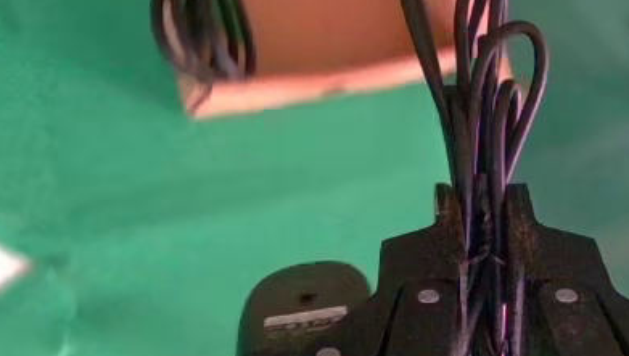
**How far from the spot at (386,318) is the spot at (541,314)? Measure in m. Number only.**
0.025

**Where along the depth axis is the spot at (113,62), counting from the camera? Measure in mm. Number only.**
425

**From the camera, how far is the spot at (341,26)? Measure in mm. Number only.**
488

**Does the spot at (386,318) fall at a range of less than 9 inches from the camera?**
yes

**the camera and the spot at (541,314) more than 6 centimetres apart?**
yes

